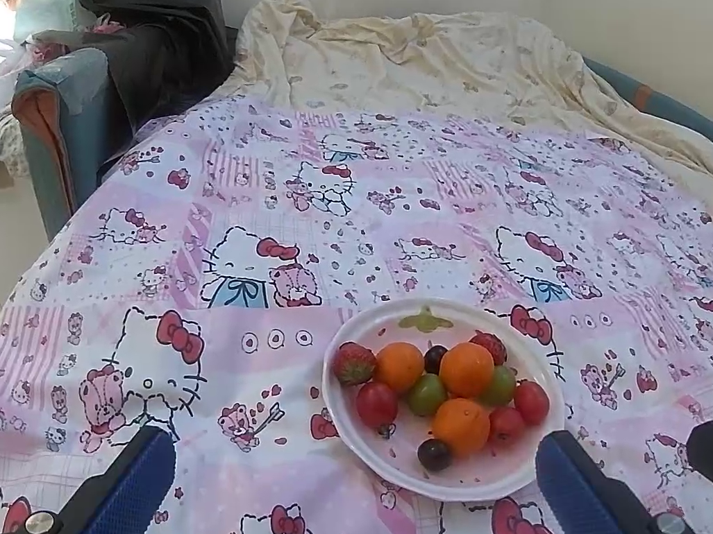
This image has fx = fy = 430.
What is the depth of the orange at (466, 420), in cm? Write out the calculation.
Physical size ~ 3.7 cm
Endpoints: (445, 443), (481, 406)
Size in pixels = sqrt((481 - 445)**2 + (443 - 406)**2) = 52 px
Depth = focal length * physical size / size in pixels = 430 * 3.7 / 52 = 30.6 cm
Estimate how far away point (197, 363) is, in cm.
31.6
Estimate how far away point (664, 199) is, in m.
0.708
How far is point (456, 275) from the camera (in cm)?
44.3
